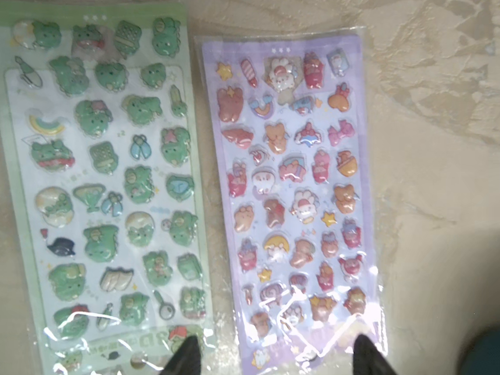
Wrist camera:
[request] Need the green sticker sheet's length.
[reply] 0.193 metres
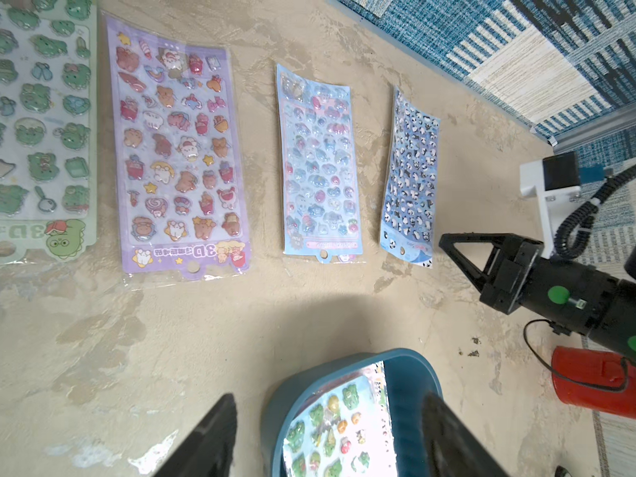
[request] Need the blue penguin sheet at pixel [410, 196]'s length.
[reply] 0.211 metres
